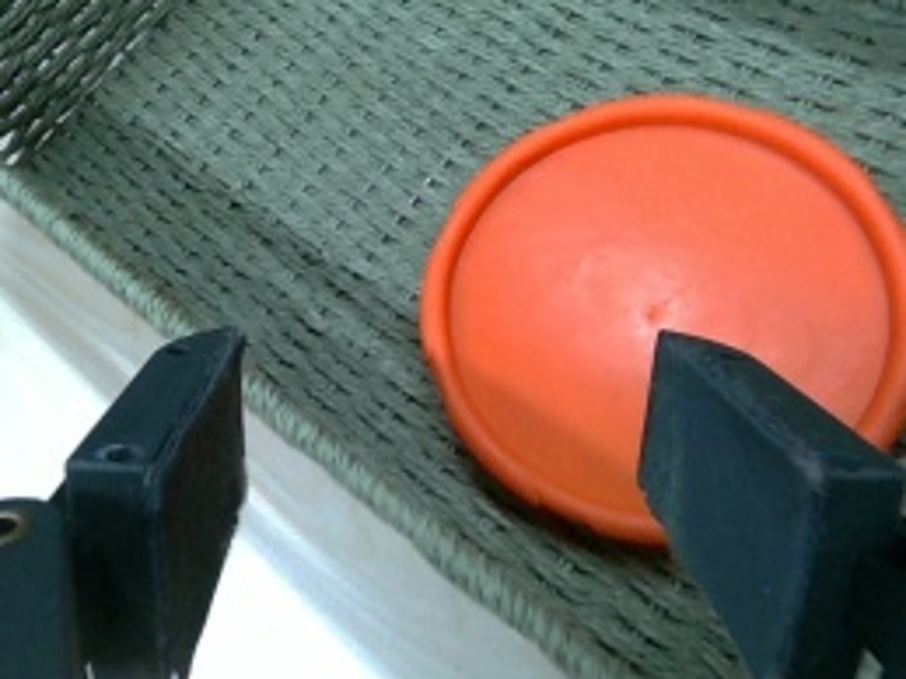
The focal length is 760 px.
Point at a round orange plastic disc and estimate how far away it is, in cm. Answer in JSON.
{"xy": [673, 211], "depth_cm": 24.8}
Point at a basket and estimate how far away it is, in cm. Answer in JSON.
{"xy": [229, 82], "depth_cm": 36.4}
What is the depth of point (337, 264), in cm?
30.6
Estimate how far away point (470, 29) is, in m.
0.33
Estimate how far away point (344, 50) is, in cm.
35.0
